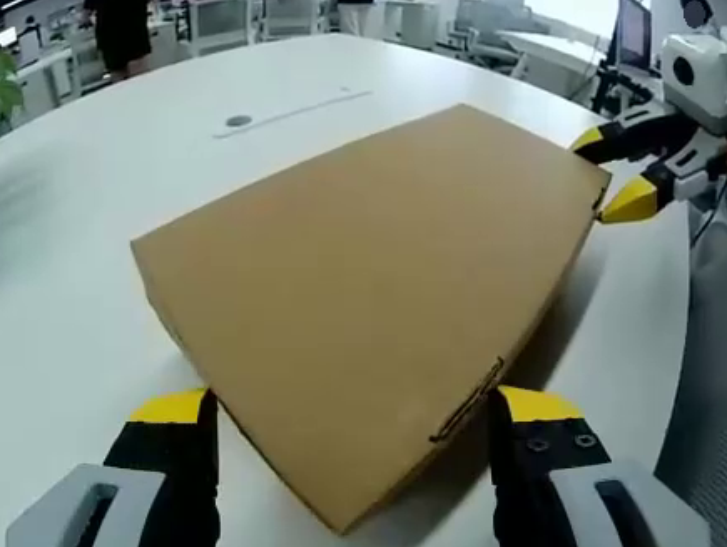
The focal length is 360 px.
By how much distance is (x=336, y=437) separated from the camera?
95 millimetres

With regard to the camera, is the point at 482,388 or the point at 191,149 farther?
the point at 191,149

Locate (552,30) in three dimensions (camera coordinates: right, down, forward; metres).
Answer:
(2.461, -3.004, 3.237)

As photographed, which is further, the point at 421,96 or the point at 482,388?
the point at 421,96

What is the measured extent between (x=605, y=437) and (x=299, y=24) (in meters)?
3.450

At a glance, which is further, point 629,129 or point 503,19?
point 503,19

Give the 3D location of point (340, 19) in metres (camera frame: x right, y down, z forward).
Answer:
(-0.233, -2.602, 2.957)

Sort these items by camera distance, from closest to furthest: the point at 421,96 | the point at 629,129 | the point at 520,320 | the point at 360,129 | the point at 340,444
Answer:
1. the point at 340,444
2. the point at 520,320
3. the point at 629,129
4. the point at 360,129
5. the point at 421,96

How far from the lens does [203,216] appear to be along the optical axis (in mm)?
155

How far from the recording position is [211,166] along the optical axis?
366mm

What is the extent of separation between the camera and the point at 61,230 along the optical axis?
0.278 meters

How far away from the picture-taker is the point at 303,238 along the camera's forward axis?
0.489 ft

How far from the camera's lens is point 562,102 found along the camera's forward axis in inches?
25.56

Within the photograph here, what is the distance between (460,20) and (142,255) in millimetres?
4837

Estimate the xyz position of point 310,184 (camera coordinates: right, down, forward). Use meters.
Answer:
(-0.028, -0.045, 0.177)

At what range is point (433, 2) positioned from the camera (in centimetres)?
379.2

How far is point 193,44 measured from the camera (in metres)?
1.881

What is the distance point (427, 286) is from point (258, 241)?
72 mm

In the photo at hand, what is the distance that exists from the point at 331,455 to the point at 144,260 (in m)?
0.115

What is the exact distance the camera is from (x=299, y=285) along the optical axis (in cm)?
13.2

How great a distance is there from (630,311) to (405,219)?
24.4 centimetres

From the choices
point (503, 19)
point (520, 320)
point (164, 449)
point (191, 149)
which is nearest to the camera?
point (164, 449)

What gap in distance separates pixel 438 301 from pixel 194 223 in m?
0.114
